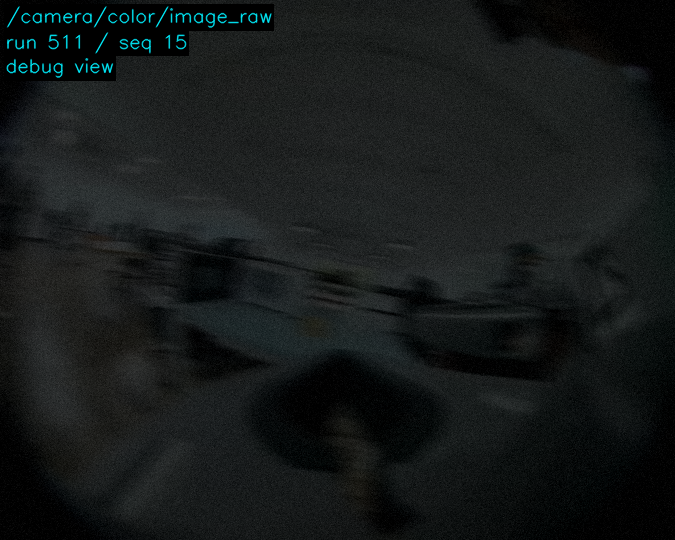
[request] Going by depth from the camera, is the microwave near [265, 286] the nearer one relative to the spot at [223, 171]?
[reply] Yep.
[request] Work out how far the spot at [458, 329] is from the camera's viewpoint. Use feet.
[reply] About 0.3 ft.
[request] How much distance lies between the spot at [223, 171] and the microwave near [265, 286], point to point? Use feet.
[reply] About 10.0 ft.
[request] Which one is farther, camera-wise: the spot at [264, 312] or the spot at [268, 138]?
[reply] The spot at [268, 138].
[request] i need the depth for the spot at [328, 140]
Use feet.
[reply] About 8.0 ft.
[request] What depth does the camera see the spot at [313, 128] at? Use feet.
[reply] About 7.3 ft.
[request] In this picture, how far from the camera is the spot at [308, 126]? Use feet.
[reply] About 7.2 ft.
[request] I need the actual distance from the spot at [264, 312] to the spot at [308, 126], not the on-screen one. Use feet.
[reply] About 10.1 ft.
